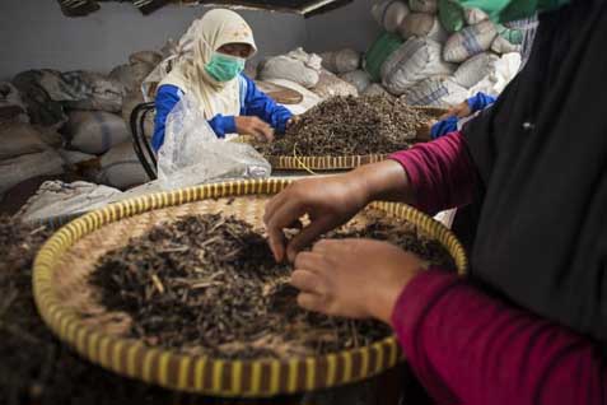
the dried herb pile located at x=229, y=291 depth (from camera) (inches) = 54
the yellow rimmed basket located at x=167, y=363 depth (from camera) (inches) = 45
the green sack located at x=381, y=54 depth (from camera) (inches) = 194
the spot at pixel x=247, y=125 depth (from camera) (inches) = 100
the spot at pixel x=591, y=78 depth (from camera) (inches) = 47
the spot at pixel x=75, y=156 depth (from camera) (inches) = 146
